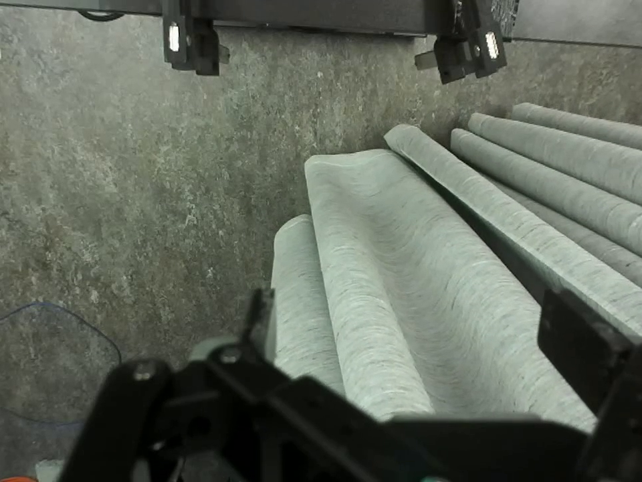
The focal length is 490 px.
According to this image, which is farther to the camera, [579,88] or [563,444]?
[579,88]

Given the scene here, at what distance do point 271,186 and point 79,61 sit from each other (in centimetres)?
56.7

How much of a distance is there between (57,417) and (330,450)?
5.937 feet

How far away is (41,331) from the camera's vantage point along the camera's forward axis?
4.837 feet

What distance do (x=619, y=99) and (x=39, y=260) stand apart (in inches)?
59.56

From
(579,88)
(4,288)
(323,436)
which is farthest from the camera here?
(4,288)

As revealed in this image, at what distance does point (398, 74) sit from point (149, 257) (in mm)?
829

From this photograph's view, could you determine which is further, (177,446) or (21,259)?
(21,259)

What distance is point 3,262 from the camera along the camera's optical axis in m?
1.389

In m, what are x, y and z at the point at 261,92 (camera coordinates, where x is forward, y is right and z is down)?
(1.200, -0.147, -0.363)

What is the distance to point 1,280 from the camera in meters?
1.409

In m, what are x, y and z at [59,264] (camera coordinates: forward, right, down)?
(1.390, -0.747, 0.066)

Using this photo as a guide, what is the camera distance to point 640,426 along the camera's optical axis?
3.38 inches

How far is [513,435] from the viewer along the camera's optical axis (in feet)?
0.306

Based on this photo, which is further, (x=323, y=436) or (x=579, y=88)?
(x=579, y=88)

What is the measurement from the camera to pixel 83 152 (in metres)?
1.288

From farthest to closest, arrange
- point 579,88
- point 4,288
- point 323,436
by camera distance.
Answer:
point 4,288 > point 579,88 > point 323,436

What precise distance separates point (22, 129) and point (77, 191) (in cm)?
20.3

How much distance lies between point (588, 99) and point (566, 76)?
6.9 cm

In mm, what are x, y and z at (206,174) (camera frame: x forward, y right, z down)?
(1301, -304, -177)

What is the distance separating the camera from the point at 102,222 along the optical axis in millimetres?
1352

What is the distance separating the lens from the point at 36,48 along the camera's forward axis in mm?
1206

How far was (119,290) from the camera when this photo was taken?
1.417 metres
